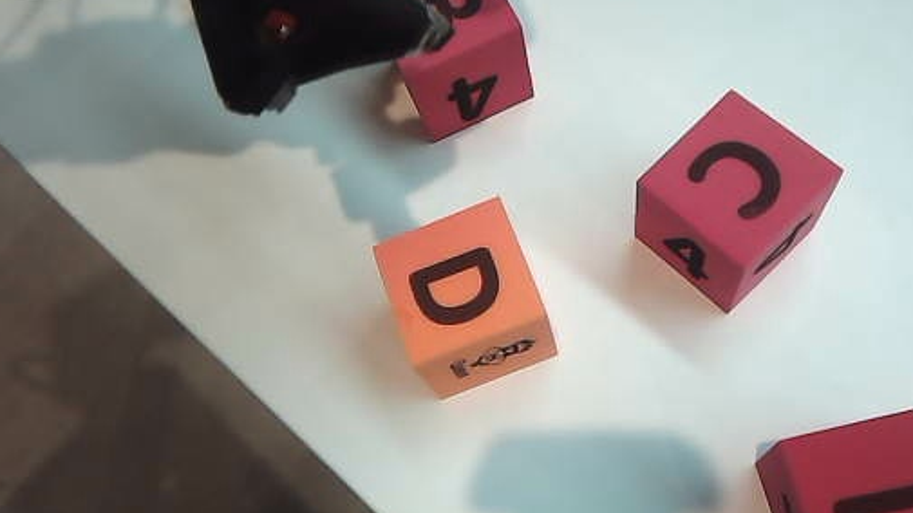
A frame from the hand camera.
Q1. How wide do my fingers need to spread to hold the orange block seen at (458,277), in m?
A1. 0.049 m.

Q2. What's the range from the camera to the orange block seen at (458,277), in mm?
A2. 293 mm.

